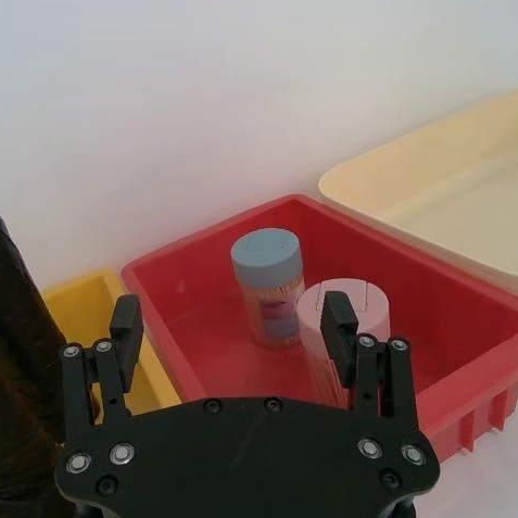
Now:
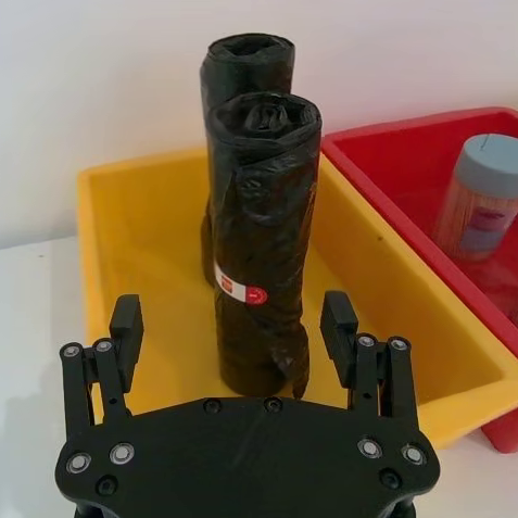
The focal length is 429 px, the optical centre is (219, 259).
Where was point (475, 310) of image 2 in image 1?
hidden
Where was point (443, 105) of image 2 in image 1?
[247, 205]
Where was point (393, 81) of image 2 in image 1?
[186, 200]
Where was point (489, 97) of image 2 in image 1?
[288, 186]
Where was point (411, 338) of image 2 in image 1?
hidden
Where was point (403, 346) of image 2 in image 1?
on the gripper
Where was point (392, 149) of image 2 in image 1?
[198, 259]
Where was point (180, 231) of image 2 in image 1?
hidden
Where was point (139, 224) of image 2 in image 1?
out of view
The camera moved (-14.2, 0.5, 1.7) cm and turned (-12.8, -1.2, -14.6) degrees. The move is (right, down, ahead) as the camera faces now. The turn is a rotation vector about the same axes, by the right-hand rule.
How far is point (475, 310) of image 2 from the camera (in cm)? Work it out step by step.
Match in image 1: hidden, so can't triangulate
Depth by eye ≈ 20.7 cm
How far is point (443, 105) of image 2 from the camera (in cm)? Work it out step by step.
Match in image 1: (247, 205)
Lens distortion: small
Corrected for the turn = (247, 205) rotated by (12.8, 1.2, 14.6) degrees = (284, 115)
Shift in x = 284 - 443 = -159 px
Pixels from centre = 284 - 219 = 65 px
Depth = (focal length * move right - pixels from centre * move ahead) / shift = (429 * (-14.2) - 65 * 1.7) / (-159) = (-6091.8 - 110.5) / (-159) = -6202.3 / (-159) = 39.0 cm
